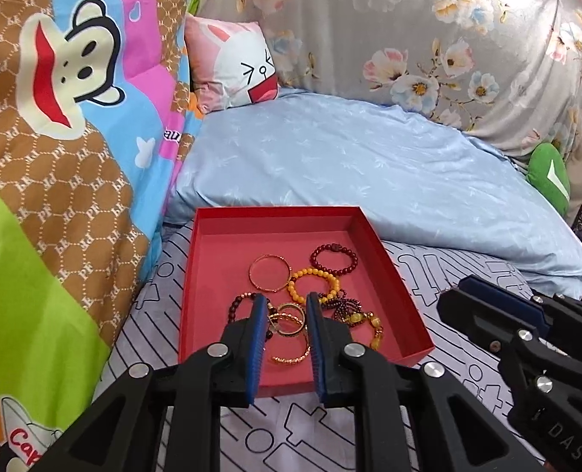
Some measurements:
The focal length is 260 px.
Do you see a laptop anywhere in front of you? No, there is no laptop in view.
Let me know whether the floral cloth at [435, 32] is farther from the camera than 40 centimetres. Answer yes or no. yes
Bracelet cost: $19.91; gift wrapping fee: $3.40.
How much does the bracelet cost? The bracelet costs $19.91.
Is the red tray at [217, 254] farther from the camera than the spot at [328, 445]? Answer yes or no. yes
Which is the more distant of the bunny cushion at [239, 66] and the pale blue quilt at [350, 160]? I'd go with the bunny cushion.
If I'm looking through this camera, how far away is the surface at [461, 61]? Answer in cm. Looks like 73.8 centimetres.
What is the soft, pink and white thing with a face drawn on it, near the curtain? A pillow or cushion.
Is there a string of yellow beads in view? Yes, a loop of yellow beads is in view.
